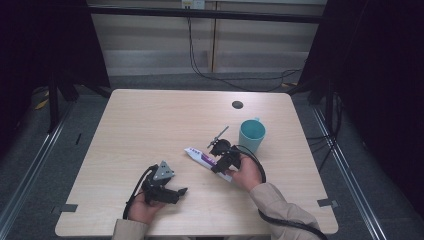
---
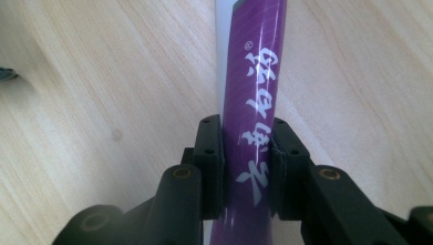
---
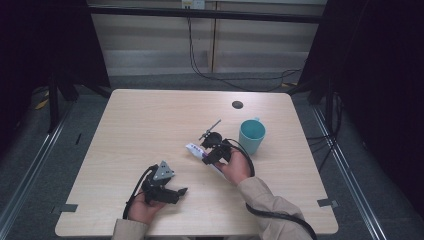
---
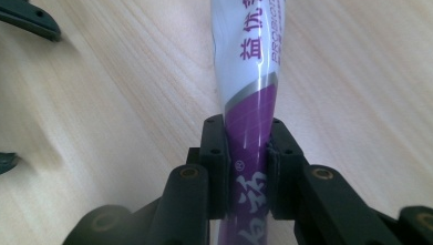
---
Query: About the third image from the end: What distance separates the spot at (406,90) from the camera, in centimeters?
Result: Approximately 11.0cm.
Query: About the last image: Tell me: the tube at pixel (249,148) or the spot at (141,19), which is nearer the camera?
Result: I'd say the tube at pixel (249,148).
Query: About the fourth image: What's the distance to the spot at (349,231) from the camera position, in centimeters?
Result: I'd say 4.9cm.
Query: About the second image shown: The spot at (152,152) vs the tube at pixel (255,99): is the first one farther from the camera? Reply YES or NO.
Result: YES
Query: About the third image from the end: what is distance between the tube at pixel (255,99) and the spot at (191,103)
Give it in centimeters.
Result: Estimated: 4.8cm.
